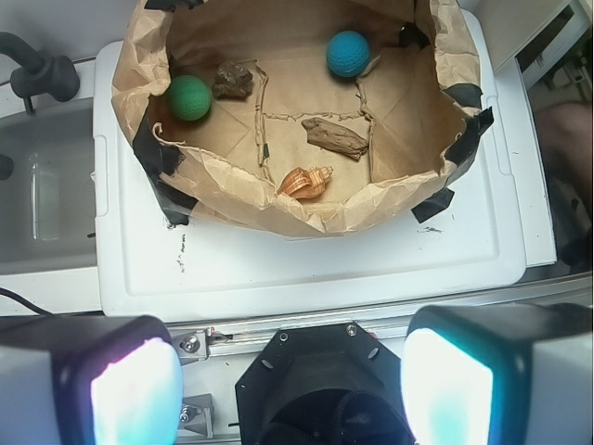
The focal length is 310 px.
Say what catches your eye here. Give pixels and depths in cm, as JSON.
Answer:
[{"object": "bark", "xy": [336, 136], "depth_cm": 29.3}, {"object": "green ball", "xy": [188, 99], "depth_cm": 27.5}, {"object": "blue ball", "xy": [348, 54], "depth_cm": 27.3}, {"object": "rock chunk", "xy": [231, 82], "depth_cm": 28.0}, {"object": "seashell", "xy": [306, 182], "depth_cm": 26.6}]

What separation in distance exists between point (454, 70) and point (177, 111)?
228 mm

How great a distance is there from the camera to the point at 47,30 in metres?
0.274

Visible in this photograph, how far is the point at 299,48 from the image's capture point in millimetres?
307

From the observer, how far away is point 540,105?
304 mm

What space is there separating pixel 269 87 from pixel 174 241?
0.590ft

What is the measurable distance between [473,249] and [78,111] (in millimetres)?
427

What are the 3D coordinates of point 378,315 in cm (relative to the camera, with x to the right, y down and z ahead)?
(8.9, 8.3, 28.2)

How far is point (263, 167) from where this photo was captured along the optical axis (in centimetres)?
29.7

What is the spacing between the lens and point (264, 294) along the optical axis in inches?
11.31

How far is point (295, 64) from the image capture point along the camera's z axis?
307mm

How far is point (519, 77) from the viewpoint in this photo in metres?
0.302

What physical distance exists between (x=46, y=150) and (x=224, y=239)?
21.7 cm

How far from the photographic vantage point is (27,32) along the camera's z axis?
0.881 feet

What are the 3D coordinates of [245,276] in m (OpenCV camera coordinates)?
(-0.035, 0.047, 0.289)
